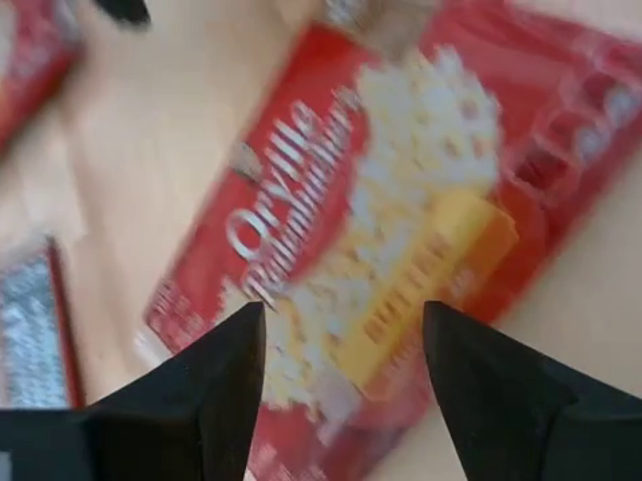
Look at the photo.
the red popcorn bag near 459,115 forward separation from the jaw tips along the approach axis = 2.2 centimetres
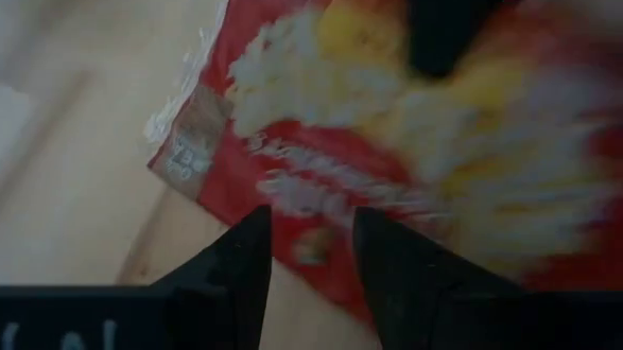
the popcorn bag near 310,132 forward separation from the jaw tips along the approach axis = 2.9 centimetres
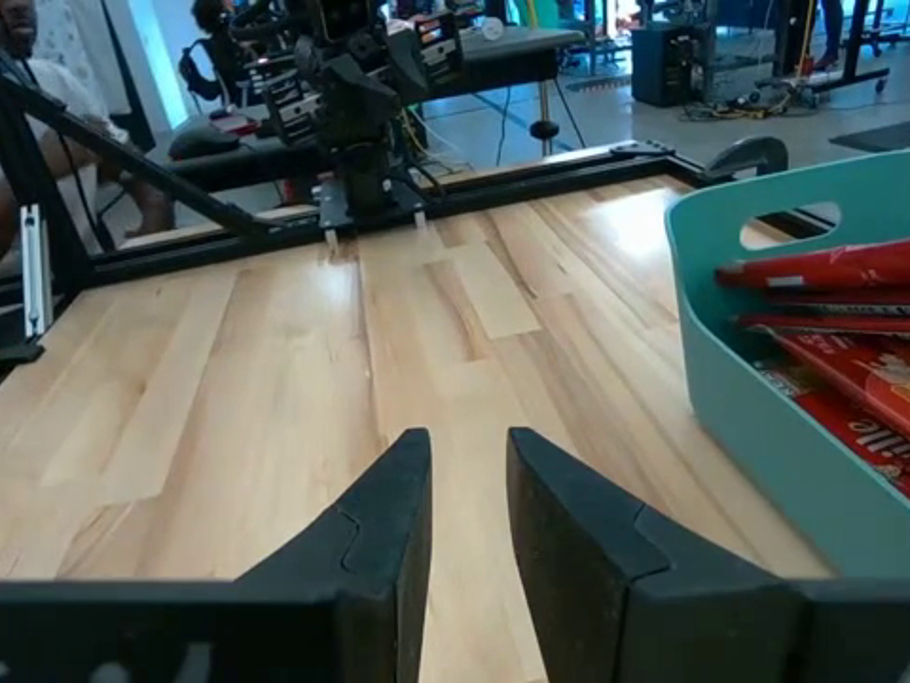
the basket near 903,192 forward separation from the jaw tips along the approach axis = 25.4 centimetres
